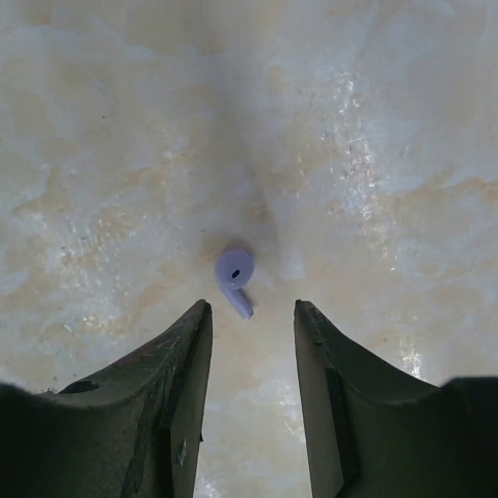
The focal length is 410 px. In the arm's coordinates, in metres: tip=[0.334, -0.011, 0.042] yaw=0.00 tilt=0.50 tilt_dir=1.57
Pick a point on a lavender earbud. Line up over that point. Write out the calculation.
Lavender earbud: at (234, 267)
Spot straight below the gripper: (256, 276)
Offset right in the picture ≈ -0.009 m
Offset up in the picture ≈ 0.006 m
Picture right, in the arm's axes = (cos(yaw), sin(yaw)) = (cos(0.00), sin(0.00)) = (1.000, 0.000)
Picture up, in the arm's axes = (-sin(yaw), cos(yaw)) = (0.000, 1.000)
Move = offset right * picture right + offset up * picture up = -0.009 * (1.000, 0.000) + 0.006 * (0.000, 1.000) = (-0.009, 0.006) m
Goal = tip + move = (0.334, -0.011) + (-0.009, 0.006) = (0.325, -0.005) m
Distance to move = sqrt((-0.009)^2 + 0.006^2) = 0.011 m
Already lined up (within 0.02 m)? 0.011 < 0.02, so yes
